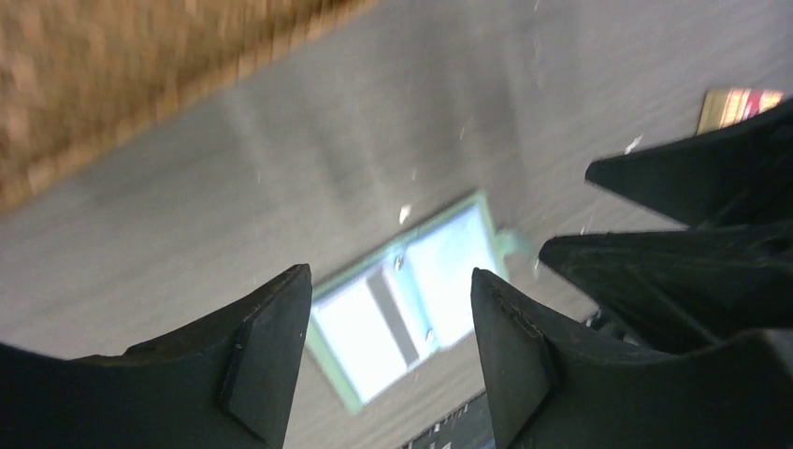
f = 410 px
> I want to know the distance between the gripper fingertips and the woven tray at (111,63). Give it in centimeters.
The gap from the gripper tips to the woven tray at (111,63) is around 16.1cm.
